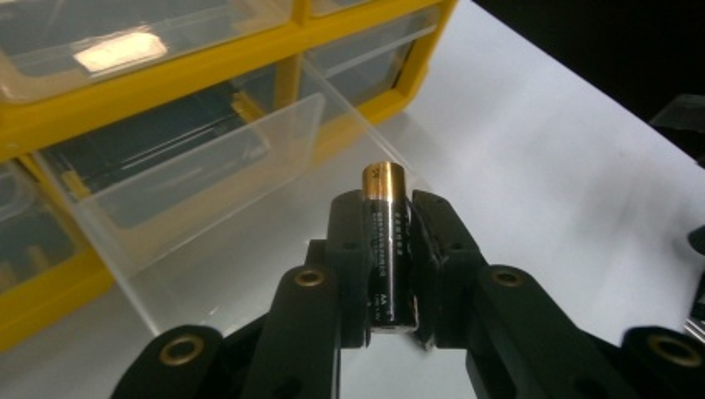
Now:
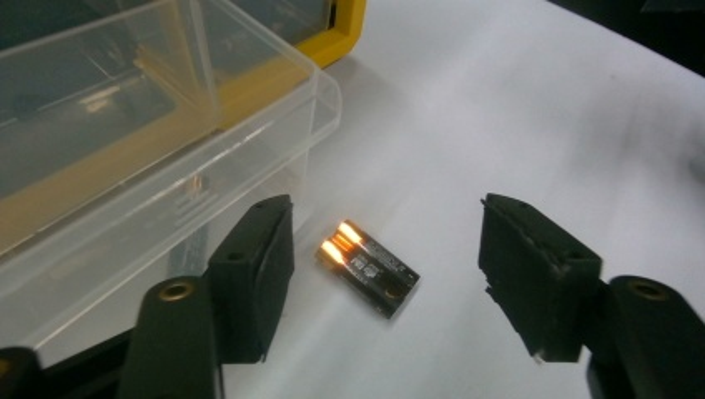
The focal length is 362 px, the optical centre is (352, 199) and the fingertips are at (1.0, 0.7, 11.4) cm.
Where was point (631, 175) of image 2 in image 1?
[623, 246]
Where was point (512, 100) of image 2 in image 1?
[534, 166]
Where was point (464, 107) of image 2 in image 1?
[494, 168]
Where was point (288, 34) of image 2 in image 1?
[357, 92]
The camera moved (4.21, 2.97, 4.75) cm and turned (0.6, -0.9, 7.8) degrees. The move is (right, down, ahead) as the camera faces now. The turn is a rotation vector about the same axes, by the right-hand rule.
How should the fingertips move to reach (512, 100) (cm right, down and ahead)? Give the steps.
Match in image 1: (534, 166)
Lens distortion: small
Corrected for the turn = (534, 166) rotated by (-0.6, 0.9, -7.8) degrees = (535, 145)
Disparity in y = 145 - 100 = 45 px
Pixels from centre = 145 - 199 = -54 px
Depth = (focal length · move down - pixels from centre · move ahead) / disparity = (362 · 2.97 - (-54) · 4.75) / 45 = (1075.14 - (-256.5)) / 45 = 1331.64 / 45 = 29.6 cm
Right of the camera = (x - centre x) · depth / focal length = (512 - 352) · 29.6 / 362 = 13.1 cm
Down from the camera = (y - centre y) · depth / focal length = (100 - 199) · 29.6 / 362 = -8.1 cm
From the fingertips = (right, down, depth) - fingertips = (13.1, -8.1, 29.6) - (1.0, 0.7, 11.4) = (12.1, -8.8, 18.2) cm
Between the fingers? no
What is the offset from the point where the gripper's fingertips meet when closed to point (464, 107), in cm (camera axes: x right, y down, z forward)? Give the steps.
Match in image 1: (494, 168)
Lens distortion: small
Corrected for the turn = (494, 168) rotated by (-0.6, 0.9, -7.8) degrees = (495, 152)
Disparity in y = 152 - 107 = 45 px
Pixels from centre = 152 - 199 = -47 px
Depth = (focal length · move down - pixels from centre · move ahead) / disparity = (362 · 2.97 - (-47) · 4.75) / 45 = (1075.14 - (-223.25)) / 45 = 1298.39 / 45 = 28.9 cm
Right of the camera = (x - centre x) · depth / focal length = (464 - 352) · 28.9 / 362 = 8.9 cm
Down from the camera = (y - centre y) · depth / focal length = (107 - 199) · 28.9 / 362 = -7.3 cm
From the fingertips = (right, down, depth) - fingertips = (8.9, -7.3, 28.9) - (1.0, 0.7, 11.4) = (7.9, -8.0, 17.5) cm
Between the fingers? no
